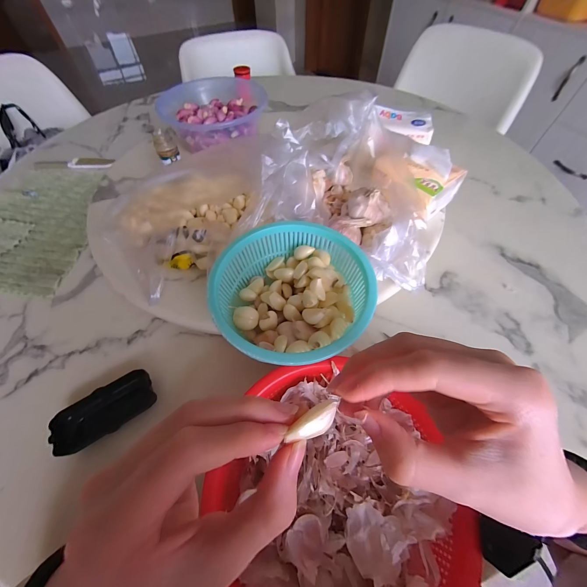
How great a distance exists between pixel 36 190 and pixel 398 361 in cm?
80.1

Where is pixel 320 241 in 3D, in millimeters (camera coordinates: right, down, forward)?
(36, -70, 347)

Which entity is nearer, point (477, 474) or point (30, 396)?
point (477, 474)

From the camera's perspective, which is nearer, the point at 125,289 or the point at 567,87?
the point at 125,289

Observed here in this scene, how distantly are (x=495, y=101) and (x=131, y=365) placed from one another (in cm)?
125.3

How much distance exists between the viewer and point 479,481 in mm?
104

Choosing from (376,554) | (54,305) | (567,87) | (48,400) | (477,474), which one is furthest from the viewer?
(567,87)

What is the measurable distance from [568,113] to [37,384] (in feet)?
6.153

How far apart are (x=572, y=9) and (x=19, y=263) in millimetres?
1929

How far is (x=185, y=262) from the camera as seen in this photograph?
0.392 m

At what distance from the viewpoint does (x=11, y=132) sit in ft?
2.585

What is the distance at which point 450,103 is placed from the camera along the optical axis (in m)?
0.959

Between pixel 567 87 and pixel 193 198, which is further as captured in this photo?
pixel 567 87

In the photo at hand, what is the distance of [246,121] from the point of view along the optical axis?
54.1 centimetres

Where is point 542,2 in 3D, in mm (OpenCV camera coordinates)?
(1008, -1176, 1044)

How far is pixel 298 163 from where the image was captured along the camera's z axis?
0.305 m

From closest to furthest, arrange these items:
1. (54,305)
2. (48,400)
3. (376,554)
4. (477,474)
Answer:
(477,474) → (376,554) → (48,400) → (54,305)

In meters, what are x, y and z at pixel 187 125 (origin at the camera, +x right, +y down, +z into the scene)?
(-0.227, -0.361, 0.555)

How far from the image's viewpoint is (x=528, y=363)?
359 mm

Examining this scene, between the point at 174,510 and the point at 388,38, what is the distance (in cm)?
243.2

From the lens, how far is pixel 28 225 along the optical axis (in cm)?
50.9

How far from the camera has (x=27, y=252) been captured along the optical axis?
1.566 ft

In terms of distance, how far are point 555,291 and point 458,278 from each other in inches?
6.05
